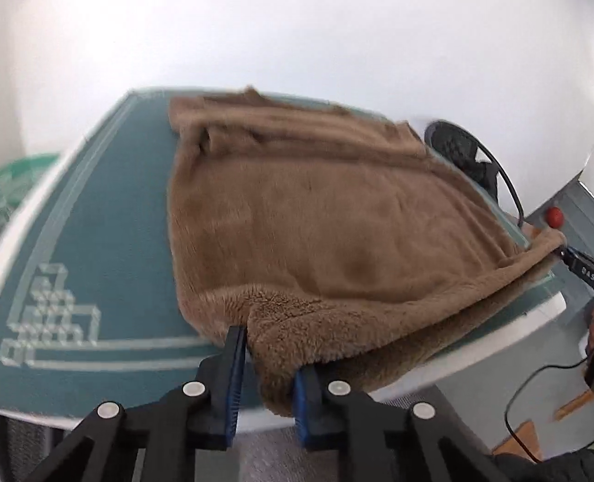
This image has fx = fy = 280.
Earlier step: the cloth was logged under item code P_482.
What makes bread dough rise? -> Yeast
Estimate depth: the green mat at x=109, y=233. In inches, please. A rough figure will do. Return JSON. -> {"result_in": 8}
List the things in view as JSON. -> ["brown fuzzy cloth", "dark green surface with white lines", "black gripper fingers", "second gripper at the right", "black cables", "round red object", "white wall"]
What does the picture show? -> A black gripper holds the edge of a brown fuzzy cloth spread on a dark green surface with white line patterns, while another gripper holds a corner at the right.
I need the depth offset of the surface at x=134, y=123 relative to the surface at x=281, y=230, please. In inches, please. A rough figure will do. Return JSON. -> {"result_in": 6}
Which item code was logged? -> P_482
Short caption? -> Gripper holding brown fabric on a table
